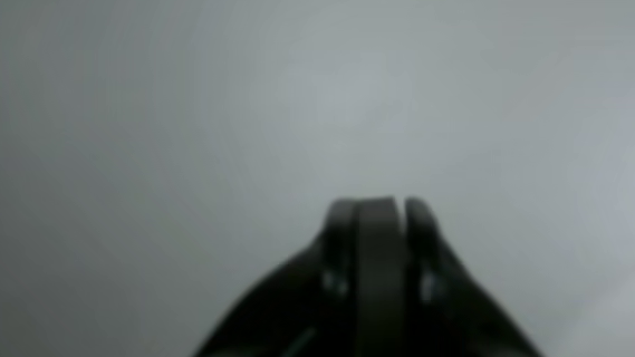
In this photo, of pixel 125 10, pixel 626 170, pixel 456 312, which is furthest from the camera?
pixel 125 10

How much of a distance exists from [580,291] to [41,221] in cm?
20.9

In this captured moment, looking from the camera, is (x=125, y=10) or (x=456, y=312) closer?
(x=456, y=312)

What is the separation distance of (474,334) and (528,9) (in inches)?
6.94

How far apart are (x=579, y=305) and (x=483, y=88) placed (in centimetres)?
8.4

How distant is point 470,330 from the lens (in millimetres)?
79

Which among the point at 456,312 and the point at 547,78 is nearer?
the point at 456,312

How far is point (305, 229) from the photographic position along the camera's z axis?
225 millimetres

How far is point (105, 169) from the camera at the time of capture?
9.97 inches

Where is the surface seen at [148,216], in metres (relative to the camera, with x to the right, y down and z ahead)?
(-0.065, 0.016, 0.243)

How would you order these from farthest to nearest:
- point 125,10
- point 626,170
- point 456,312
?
point 125,10 → point 626,170 → point 456,312

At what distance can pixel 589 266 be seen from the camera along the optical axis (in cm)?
19.5

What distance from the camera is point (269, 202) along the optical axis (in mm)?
231

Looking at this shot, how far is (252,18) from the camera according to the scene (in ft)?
0.830

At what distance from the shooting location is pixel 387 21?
0.237 metres

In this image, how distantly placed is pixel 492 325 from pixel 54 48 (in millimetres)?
245

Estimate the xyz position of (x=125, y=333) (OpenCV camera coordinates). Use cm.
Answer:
(-7.3, 5.9, 23.4)

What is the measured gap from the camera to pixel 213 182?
0.785ft

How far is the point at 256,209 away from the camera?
9.13 inches

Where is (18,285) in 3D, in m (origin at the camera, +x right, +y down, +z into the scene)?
(-0.119, 0.044, 0.251)
